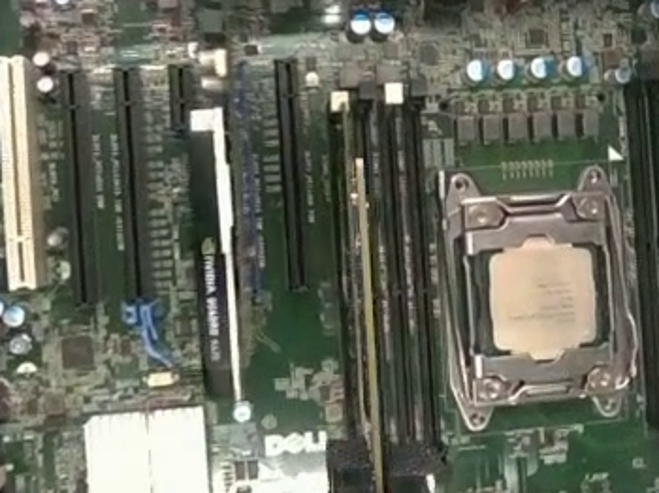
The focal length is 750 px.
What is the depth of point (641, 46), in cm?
30.9
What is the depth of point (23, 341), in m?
0.280
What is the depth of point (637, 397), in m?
0.306
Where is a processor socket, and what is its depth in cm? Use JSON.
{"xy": [539, 298], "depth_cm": 29.5}
